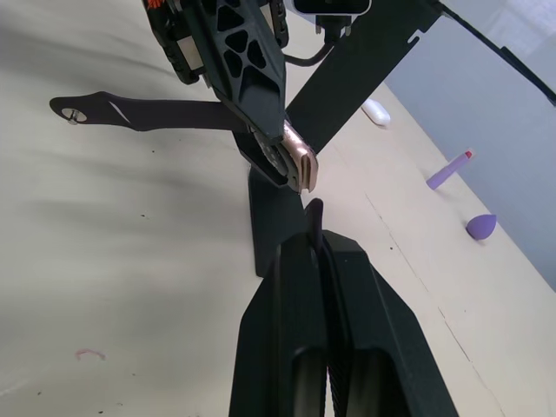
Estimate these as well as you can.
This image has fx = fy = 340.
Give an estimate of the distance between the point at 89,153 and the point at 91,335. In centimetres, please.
The distance of the point at 89,153 from the point at 91,335 is about 11.1cm.
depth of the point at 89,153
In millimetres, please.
The point at 89,153 is at a depth of 205mm.
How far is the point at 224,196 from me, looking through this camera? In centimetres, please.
The point at 224,196 appears at a camera distance of 25.0cm.
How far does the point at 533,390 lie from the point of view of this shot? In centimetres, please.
From where the picture was taken, the point at 533,390 is about 32.9cm away.
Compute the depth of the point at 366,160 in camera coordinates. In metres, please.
The distance from the camera to the point at 366,160 is 0.456m.
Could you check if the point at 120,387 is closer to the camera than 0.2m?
yes
